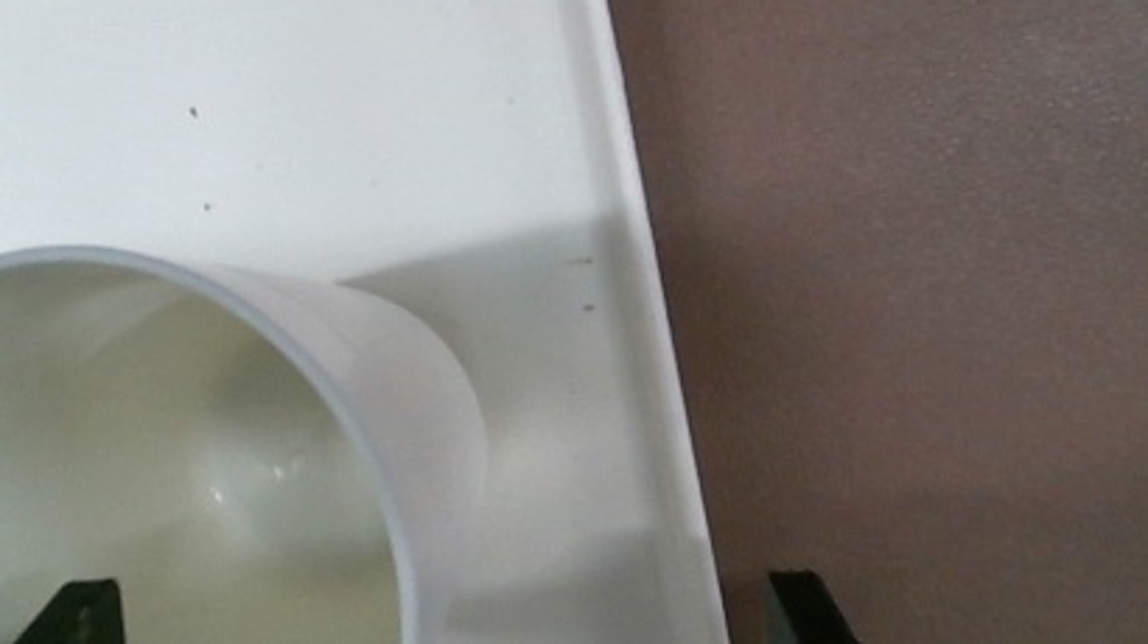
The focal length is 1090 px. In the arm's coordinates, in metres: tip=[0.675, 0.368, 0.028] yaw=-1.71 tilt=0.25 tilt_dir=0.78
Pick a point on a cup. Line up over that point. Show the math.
Cup: pixel (245, 446)
Where the gripper would land: (456, 579)
Gap right in the picture ≈ -0.045 m
Gap up in the picture ≈ 0.016 m
Picture right, in the arm's axes = (cos(yaw), sin(yaw)) = (cos(-1.71), sin(-1.71)) = (-0.139, -0.990)
Picture up, in the arm's axes = (-sin(yaw), cos(yaw)) = (0.990, -0.139)
Move = gap right × picture right + gap up × picture up = -0.045 × (-0.139, -0.990) + 0.016 × (0.990, -0.139) = (0.022, 0.042) m
Goal = tip + move = (0.675, 0.368) + (0.022, 0.042) = (0.697, 0.410) m
Distance to move = √(0.022² + 0.042²) = 0.047 m
Lined up before moving (within 0.02 m)? 0.047 ≥ 0.02, so no
